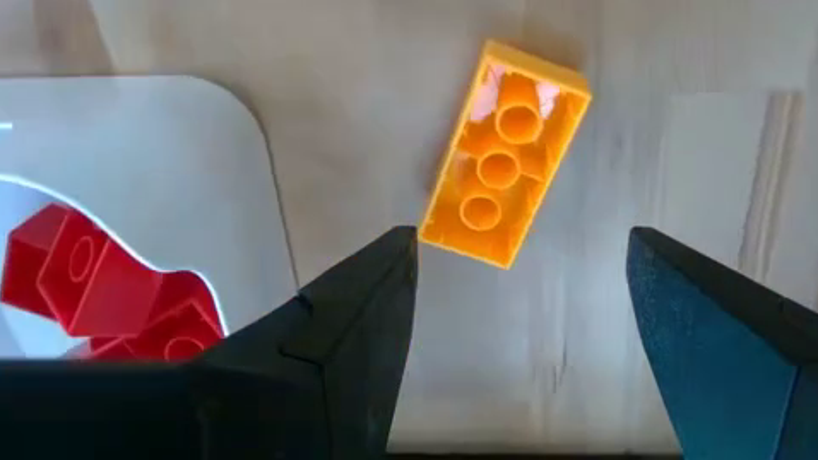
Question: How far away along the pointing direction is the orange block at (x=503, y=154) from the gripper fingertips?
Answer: 6.0 cm ahead.

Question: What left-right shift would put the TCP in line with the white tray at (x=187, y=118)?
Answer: Estimate: 9.4 cm to the left.

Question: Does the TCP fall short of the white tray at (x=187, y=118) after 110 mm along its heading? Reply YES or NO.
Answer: NO

